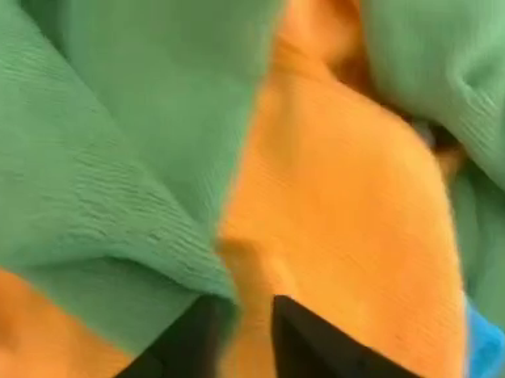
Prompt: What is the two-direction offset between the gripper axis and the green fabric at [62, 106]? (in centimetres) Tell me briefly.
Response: The gripper should go 5.2 cm left and 4.9 cm up.

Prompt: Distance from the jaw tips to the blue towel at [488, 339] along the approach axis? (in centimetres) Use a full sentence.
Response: The blue towel at [488, 339] lies ahead of the gripper tips, along the gripper axis, by 3.4 cm.

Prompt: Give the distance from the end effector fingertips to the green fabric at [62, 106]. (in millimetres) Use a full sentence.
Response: The straight-line distance between the gripper tips and the green fabric at [62, 106] is 77 mm.

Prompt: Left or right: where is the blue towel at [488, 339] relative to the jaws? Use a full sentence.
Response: To reach the blue towel at [488, 339], the hand has to go right.

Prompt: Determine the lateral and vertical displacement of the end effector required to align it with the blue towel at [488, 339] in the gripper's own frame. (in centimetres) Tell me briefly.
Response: Move the gripper 9.0 cm right and 3.1 cm down.

